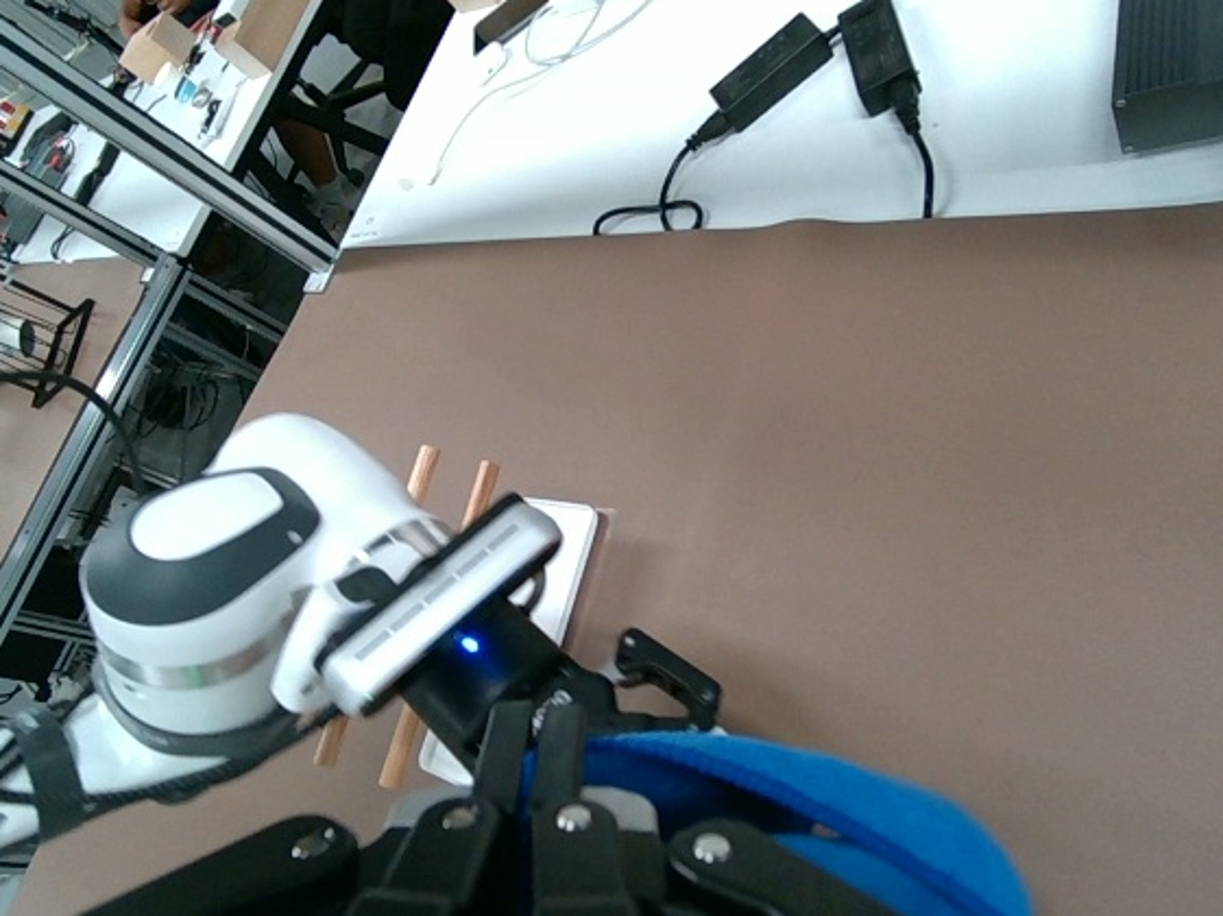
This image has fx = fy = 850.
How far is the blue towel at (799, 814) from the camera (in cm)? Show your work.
Real size ≈ 8.4 cm
Edges: (607, 737), (1030, 907)
Apparent size = √((1030 − 607)² + (907 − 737)²) = 456 px
Depth = focal length × real size ÷ apparent size = 850 × 8.4 ÷ 456 = 15.7 cm
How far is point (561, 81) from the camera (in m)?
1.04
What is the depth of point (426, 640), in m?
0.35
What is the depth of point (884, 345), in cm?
61.4
